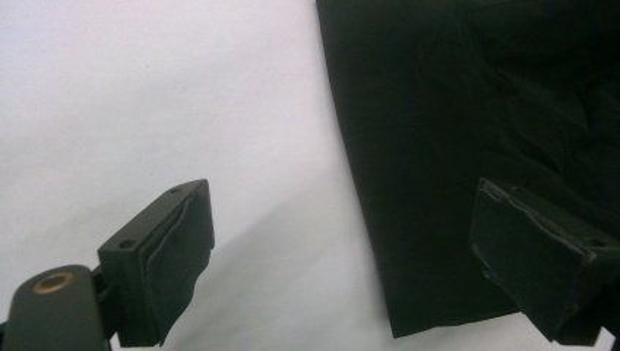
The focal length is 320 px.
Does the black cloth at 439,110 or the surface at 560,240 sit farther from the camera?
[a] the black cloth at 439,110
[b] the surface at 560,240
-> a
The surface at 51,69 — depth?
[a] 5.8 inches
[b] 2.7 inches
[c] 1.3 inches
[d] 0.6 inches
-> a
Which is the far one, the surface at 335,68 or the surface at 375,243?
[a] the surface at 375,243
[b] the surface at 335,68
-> b
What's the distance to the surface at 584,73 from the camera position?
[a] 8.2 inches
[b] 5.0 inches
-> a
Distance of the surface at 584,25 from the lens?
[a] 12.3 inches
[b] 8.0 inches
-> b
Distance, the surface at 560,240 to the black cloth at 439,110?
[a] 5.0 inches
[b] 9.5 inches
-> a
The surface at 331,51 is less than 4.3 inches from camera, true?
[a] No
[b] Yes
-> a
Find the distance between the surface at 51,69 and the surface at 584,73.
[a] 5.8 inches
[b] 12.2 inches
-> b
